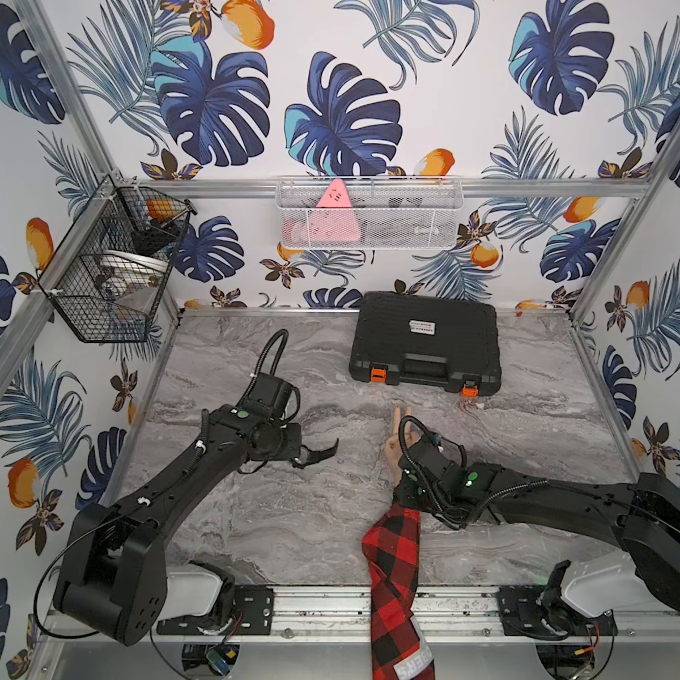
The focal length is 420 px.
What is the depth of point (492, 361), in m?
1.04
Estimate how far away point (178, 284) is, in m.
1.22
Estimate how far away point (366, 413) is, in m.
1.03
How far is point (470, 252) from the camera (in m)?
1.12
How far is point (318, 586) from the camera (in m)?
0.79
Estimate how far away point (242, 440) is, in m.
0.58
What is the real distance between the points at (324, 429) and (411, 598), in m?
0.40
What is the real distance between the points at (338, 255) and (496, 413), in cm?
57.5
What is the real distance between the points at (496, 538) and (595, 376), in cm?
56.9
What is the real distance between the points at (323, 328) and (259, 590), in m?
0.67
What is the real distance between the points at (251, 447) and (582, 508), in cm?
43.6
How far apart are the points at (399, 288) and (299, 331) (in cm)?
31.5
